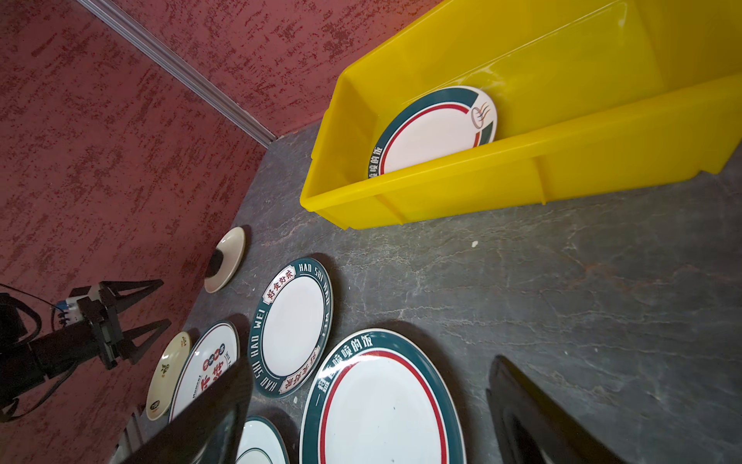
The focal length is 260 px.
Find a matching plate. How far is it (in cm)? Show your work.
Position in the image: (435, 132)
Opposite edges: (377, 142), (495, 107)
Size in pixels = sqrt((495 - 377)^2 + (142 - 107)^2) = 123 px
Physical size: about 17.0 cm
Depth = focal length * physical size / size in pixels = 260 * 17.0 / 123 = 35.9 cm
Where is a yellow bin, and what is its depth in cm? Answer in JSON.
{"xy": [482, 180], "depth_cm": 23.4}
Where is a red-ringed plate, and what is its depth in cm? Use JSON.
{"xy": [382, 402], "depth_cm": 25.9}
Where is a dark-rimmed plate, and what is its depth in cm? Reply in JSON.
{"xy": [291, 326], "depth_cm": 39.1}
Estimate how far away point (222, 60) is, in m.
0.611
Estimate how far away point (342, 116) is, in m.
0.404
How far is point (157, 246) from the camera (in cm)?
63.9
